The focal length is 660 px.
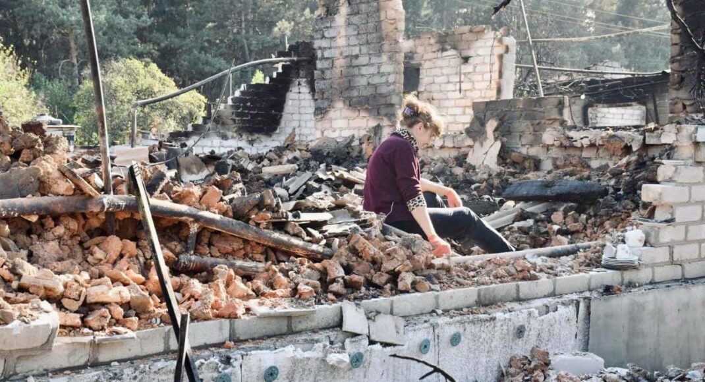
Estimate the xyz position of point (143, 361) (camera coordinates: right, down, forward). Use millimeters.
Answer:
(-937, 768, 2949)

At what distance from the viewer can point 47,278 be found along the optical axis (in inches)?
117

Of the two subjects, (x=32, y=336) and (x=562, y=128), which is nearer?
(x=32, y=336)

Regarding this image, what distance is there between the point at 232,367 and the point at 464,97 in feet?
34.0

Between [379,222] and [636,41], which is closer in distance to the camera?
[379,222]

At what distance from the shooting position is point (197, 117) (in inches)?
842

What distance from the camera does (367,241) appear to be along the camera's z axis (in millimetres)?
4035

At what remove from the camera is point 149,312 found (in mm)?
3158

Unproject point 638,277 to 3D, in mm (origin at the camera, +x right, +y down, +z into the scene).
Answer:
(2091, 634, 4805)

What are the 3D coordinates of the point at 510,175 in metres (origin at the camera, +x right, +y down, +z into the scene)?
(2.27, -0.22, 9.43)

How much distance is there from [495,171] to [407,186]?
549 cm

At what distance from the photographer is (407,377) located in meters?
3.61

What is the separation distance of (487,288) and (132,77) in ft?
58.9

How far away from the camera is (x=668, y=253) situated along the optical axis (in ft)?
16.2

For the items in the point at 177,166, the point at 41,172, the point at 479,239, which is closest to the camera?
the point at 41,172

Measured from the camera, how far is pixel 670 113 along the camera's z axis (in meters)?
10.1

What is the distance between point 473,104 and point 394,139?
611 cm

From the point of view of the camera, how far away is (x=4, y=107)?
1730 cm

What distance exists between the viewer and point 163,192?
380cm

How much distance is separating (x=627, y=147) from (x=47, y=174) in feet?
23.4

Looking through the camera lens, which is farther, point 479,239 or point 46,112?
point 46,112

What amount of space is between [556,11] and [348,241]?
34.5 metres

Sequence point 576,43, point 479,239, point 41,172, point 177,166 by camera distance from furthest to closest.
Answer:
1. point 576,43
2. point 177,166
3. point 479,239
4. point 41,172
